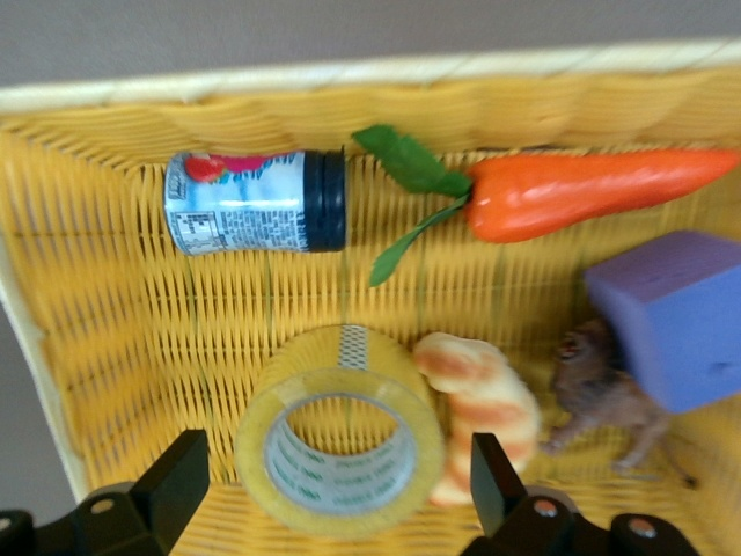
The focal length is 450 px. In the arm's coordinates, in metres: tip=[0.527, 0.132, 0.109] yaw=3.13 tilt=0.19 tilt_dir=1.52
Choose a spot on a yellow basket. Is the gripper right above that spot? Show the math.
Yellow basket: at (147, 341)
Going straight down, the gripper lands at: (351, 357)
Gap right in the picture ≈ -0.124 m
Gap up in the picture ≈ -0.007 m, ignoring height (the point only appears above the landing spot because of the viewpoint)
Picture right, in the arm's axes = (cos(yaw), sin(yaw)) = (cos(3.13), sin(3.13)) = (-1.000, 0.012)
Picture up, in the arm's axes = (-sin(yaw), cos(yaw)) = (-0.012, -1.000)
Move = gap right × picture right + gap up × picture up = -0.124 × (-1.000, 0.012) + (-0.007) × (-0.012, -1.000) = (0.124, 0.006) m
Goal = tip + move = (0.527, 0.132) + (0.124, 0.006) = (0.651, 0.138) m
Length of the move = √(0.124² + 0.006²) = 0.124 m
Lined up (within 0.02 m)? 0.124 ≥ 0.02, so no
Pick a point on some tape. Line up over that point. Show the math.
Tape: at (322, 492)
Going straight down, the gripper lands at: (351, 357)
Gap right in the picture ≈ -0.021 m
Gap up in the picture ≈ -0.092 m
Picture right, in the arm's axes = (cos(yaw), sin(yaw)) = (cos(3.13), sin(3.13)) = (-1.000, 0.012)
Picture up, in the arm's axes = (-sin(yaw), cos(yaw)) = (-0.012, -1.000)
Move = gap right × picture right + gap up × picture up = -0.021 × (-1.000, 0.012) + (-0.092) × (-0.012, -1.000) = (0.022, 0.092) m
Goal = tip + move = (0.527, 0.132) + (0.022, 0.092) = (0.549, 0.224) m
Length of the move = √(0.022² + 0.092²) = 0.095 m
Lined up before the move (within 0.02 m)? 0.095 ≥ 0.02, so no
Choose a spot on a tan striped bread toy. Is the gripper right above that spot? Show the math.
Tan striped bread toy: at (490, 400)
Going straight down, the gripper lands at: (351, 357)
Gap right in the picture ≈ 0.073 m
Gap up in the picture ≈ -0.031 m
Picture right, in the arm's axes = (cos(yaw), sin(yaw)) = (cos(3.13), sin(3.13)) = (-1.000, 0.012)
Picture up, in the arm's axes = (-sin(yaw), cos(yaw)) = (-0.012, -1.000)
Move = gap right × picture right + gap up × picture up = 0.073 × (-1.000, 0.012) + (-0.031) × (-0.012, -1.000) = (-0.073, 0.032) m
Goal = tip + move = (0.527, 0.132) + (-0.073, 0.032) = (0.454, 0.164) m
Length of the move = √((-0.073)² + 0.032²) = 0.080 m
Lined up (within 0.02 m)? 0.080 ≥ 0.02, so no
